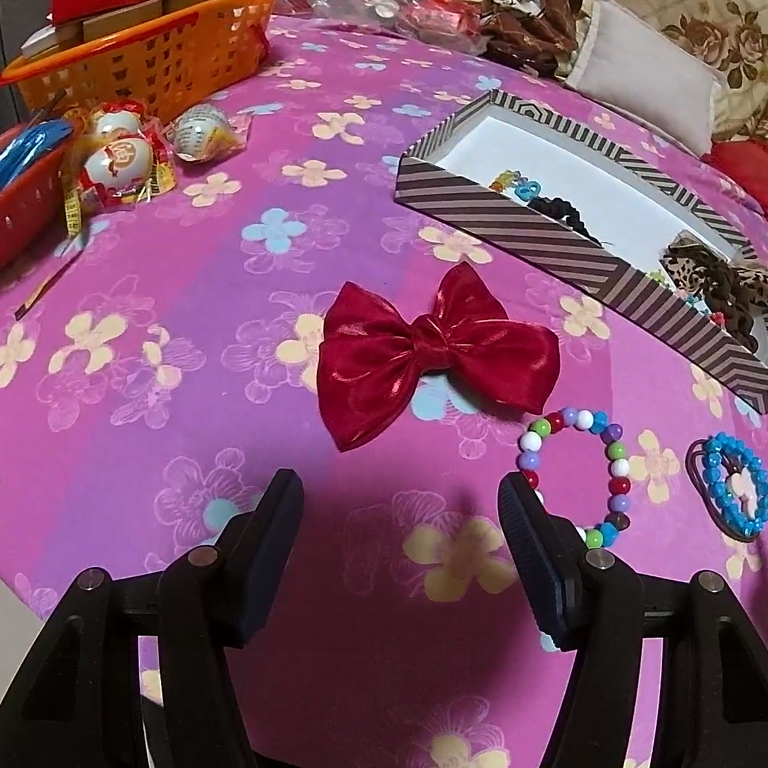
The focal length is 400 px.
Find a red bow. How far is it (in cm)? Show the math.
Position in the image: (372, 361)
Edge pixels: (316, 372), (544, 327)
Size in pixels = √((544 − 316)² + (372 − 327)²) = 232 px
Real size ≈ 10.3 cm
Distance from the camera = focal length × real size ÷ size in pixels = 400 × 10.3 ÷ 232 = 17.8 cm
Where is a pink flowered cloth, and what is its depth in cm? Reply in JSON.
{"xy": [103, 429], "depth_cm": 14.4}
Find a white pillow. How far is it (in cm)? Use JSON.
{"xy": [653, 95], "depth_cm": 61.0}
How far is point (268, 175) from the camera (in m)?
0.247
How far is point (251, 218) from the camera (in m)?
0.221
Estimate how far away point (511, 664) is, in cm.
12.5
